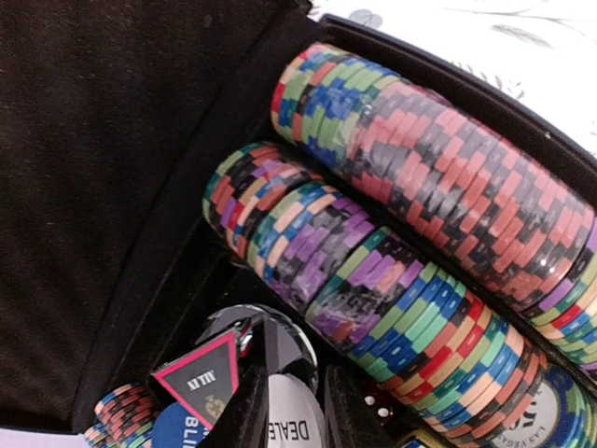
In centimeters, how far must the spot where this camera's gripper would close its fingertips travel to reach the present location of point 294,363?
2.2

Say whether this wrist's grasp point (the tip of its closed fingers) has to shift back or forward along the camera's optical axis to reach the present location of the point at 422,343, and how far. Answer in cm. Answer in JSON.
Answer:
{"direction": "back", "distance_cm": 2.2}

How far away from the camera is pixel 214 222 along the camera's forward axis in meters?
0.107

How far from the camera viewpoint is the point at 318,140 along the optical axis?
0.094 meters

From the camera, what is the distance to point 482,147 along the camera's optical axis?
0.070m

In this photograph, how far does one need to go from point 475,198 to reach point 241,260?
88 millimetres

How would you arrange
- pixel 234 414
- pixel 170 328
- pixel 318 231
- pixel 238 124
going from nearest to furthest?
pixel 234 414 < pixel 318 231 < pixel 238 124 < pixel 170 328

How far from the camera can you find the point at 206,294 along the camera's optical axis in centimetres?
13.4

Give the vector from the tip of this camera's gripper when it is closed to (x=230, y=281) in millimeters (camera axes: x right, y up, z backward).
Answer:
(-30, 23, -49)

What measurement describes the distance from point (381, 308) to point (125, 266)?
0.112m

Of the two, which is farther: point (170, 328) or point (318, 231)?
point (170, 328)

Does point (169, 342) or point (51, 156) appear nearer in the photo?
point (51, 156)

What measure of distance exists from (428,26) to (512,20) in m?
0.042

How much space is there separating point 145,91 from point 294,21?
6.1 centimetres

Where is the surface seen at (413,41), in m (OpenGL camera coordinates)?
(0.054, 0.081, -0.122)

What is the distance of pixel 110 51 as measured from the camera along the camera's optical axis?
8.5 centimetres

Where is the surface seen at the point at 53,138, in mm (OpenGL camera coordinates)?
(-88, 29, -90)

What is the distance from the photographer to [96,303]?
13.3cm

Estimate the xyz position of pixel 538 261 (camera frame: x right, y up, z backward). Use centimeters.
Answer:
(5.9, -1.0, -6.1)

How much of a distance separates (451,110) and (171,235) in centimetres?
10.8

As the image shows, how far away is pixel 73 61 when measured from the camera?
0.079 m

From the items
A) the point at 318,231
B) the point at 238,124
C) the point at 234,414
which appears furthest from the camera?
the point at 238,124

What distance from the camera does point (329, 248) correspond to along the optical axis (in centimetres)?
8.4

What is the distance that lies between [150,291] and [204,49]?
0.099 m

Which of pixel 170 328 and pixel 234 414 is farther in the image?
pixel 170 328

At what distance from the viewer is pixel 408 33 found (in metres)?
0.123

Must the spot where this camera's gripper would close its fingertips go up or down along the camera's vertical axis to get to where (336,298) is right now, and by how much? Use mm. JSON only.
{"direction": "up", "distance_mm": 31}
